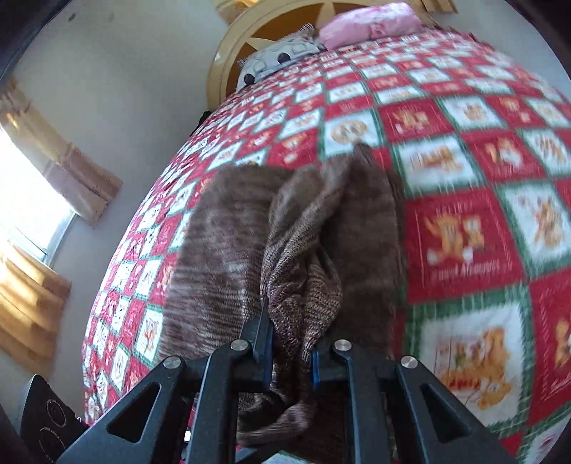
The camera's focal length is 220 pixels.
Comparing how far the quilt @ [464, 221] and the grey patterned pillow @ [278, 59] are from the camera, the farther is the grey patterned pillow.
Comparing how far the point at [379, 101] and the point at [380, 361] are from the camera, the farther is the point at [379, 101].
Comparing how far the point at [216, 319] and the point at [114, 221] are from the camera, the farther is the point at [114, 221].
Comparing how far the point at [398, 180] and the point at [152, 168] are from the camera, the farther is the point at [152, 168].
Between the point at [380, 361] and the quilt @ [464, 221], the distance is 5 inches.
